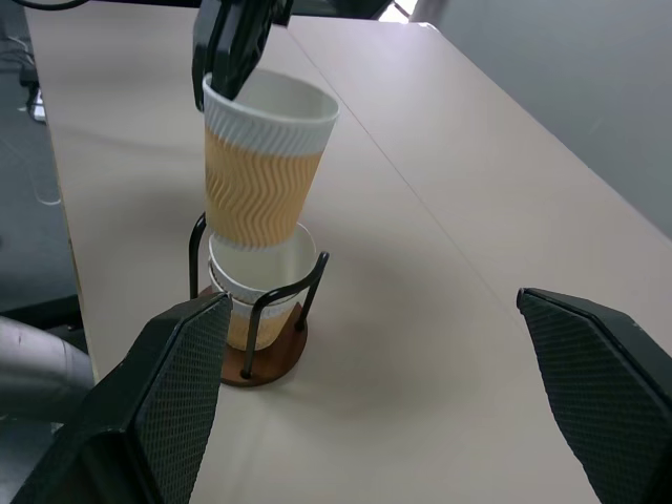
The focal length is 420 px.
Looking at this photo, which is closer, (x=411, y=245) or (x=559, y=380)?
(x=559, y=380)

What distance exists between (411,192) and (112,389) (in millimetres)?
512

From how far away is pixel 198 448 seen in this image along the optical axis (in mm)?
78

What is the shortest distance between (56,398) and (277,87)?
514 millimetres

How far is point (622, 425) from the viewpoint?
0.220 feet

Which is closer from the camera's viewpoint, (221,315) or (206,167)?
(221,315)

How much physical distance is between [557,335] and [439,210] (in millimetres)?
467

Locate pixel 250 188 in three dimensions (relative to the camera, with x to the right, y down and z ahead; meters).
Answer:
(-0.041, -0.033, 0.210)

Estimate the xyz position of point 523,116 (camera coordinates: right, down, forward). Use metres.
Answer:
(0.377, -0.269, 0.806)

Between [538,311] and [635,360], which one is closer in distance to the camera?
[635,360]

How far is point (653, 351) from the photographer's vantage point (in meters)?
0.07

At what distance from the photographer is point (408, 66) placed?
79.0 cm

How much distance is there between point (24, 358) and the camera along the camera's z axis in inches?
18.11

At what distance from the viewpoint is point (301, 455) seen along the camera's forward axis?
314 millimetres

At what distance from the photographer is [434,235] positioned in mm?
506

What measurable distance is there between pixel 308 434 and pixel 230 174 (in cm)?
21.9

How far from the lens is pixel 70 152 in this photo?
1.423ft

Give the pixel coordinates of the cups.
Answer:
(263, 275)
